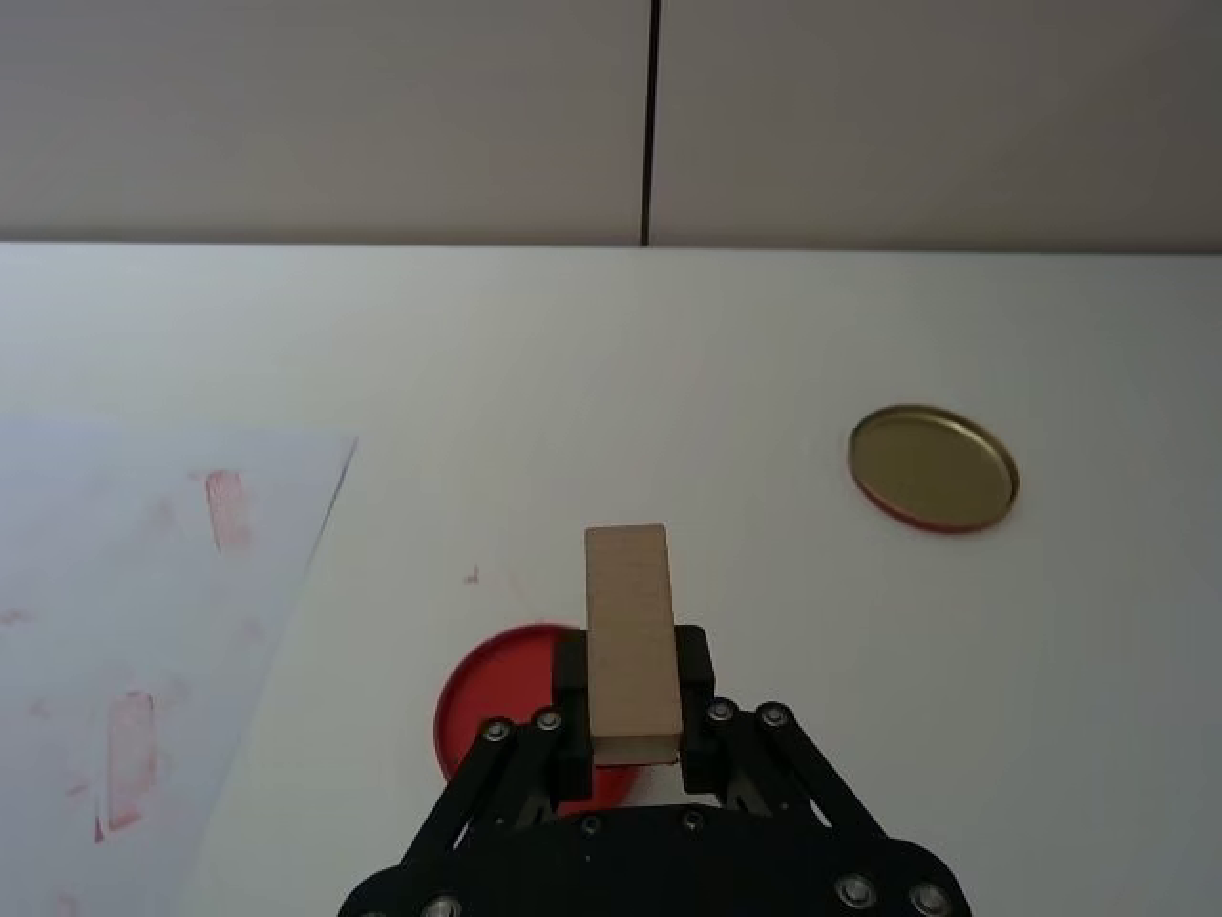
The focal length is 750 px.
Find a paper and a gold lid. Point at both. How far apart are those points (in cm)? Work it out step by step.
Paper: pixel (115, 574), depth ≈ 26.9 cm
Gold lid: pixel (934, 465), depth ≈ 30.8 cm
Offset in the image plane ≈ 31.4 cm
Depth offset = 30.8 - 26.9 = 3.9 cm
Total distance = √(offset in the image plane² + depth offset²) = √(31.4² + 3.9²) = 31.6 cm
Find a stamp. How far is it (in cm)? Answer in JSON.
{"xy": [629, 629], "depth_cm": 15.7}
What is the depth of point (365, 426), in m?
0.321
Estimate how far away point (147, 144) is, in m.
0.378
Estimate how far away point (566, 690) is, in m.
0.156
